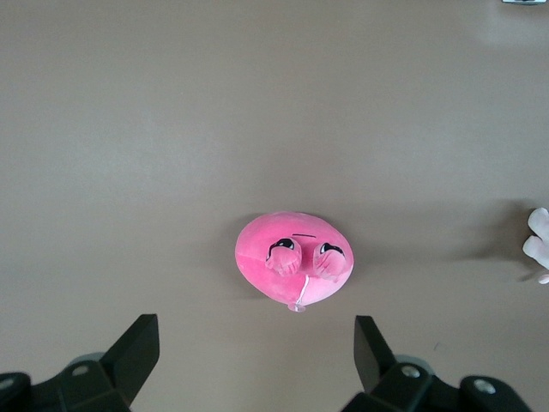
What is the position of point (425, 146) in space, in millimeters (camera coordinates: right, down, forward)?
(277, -118, 617)

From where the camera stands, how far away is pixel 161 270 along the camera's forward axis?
617 mm

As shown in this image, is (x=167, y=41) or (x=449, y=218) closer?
(x=167, y=41)

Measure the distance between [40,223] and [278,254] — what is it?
0.465 m

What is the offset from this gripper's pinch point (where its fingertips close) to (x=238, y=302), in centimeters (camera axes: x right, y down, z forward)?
(-6.2, 11.3, 46.3)

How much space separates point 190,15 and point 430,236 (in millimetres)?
596

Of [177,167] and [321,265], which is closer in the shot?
[321,265]

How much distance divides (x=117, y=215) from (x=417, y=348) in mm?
625

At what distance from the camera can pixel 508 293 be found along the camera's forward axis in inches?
25.45

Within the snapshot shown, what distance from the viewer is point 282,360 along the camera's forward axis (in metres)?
0.640

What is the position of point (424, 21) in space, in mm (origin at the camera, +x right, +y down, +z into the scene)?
(267, -341, 598)

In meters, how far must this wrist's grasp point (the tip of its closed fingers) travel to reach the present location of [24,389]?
0.093

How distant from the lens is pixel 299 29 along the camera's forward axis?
1.936 ft

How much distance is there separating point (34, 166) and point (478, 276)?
85.3 centimetres

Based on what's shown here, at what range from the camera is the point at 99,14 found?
0.574 m

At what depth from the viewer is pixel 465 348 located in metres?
0.652

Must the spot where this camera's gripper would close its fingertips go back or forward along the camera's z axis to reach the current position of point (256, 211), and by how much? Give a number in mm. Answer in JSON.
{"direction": "forward", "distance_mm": 451}

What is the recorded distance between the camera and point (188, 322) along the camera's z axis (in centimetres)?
62.7

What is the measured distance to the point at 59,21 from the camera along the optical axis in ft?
1.878

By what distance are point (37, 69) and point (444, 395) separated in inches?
28.96

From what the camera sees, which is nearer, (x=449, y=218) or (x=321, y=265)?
(x=321, y=265)

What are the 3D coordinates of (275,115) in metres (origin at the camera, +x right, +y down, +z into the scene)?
(-0.003, -0.170, 0.601)

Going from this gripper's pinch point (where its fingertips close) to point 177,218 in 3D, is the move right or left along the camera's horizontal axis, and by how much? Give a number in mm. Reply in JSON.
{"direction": "left", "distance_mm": 172}

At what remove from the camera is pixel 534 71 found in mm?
613

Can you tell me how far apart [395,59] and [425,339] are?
53.5 centimetres
